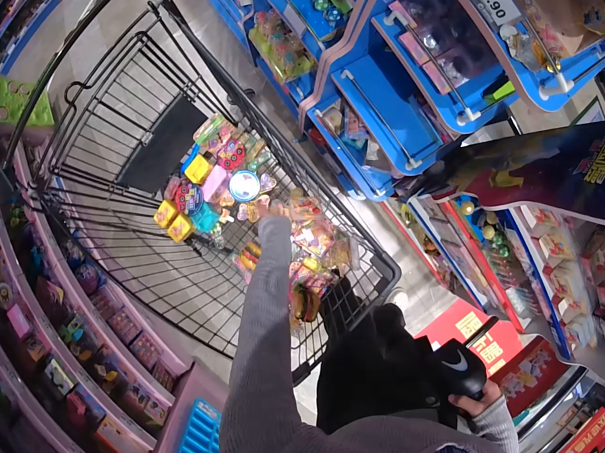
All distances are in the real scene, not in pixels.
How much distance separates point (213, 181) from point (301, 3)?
20.84 inches

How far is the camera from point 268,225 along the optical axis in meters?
0.656

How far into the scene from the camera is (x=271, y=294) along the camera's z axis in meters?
0.460

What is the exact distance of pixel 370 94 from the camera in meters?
0.601

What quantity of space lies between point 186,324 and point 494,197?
25.28 inches

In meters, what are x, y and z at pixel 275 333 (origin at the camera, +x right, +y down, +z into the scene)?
(-0.042, 0.148, 0.381)

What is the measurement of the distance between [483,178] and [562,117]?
4.473 ft

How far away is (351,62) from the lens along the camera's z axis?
1.933 ft

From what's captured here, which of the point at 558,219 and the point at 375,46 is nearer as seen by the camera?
the point at 558,219

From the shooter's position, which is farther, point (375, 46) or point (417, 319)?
point (417, 319)

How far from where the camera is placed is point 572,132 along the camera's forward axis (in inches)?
13.78

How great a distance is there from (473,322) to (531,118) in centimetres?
125.7

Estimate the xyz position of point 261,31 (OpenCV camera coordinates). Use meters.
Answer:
(-0.156, -0.573, 0.706)

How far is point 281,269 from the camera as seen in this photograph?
54.3 centimetres

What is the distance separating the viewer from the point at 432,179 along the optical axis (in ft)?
2.470

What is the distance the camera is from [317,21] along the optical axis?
1.811 feet

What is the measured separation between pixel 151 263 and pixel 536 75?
2.550 ft

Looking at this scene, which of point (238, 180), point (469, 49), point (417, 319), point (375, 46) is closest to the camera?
point (469, 49)

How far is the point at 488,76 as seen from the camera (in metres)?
0.379

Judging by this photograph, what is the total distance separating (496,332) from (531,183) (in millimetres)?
1467

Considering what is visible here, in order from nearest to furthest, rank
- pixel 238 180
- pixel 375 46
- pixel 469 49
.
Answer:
pixel 469 49 → pixel 375 46 → pixel 238 180

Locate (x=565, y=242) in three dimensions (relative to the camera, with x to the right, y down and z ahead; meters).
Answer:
(0.483, 0.034, 0.364)
